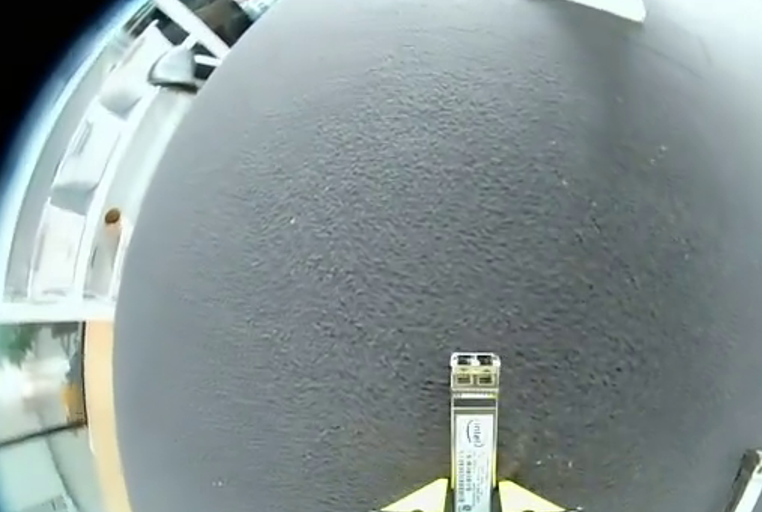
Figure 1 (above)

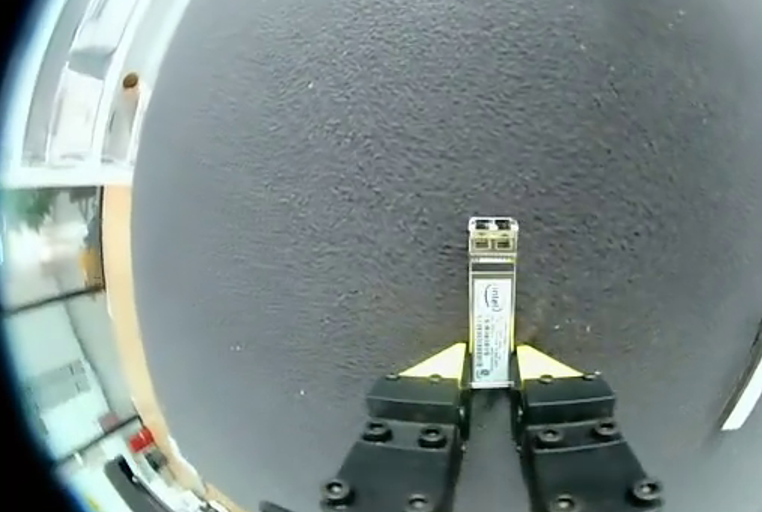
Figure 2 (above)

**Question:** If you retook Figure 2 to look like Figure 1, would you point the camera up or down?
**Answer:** up

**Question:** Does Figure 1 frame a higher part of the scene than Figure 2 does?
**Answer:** yes

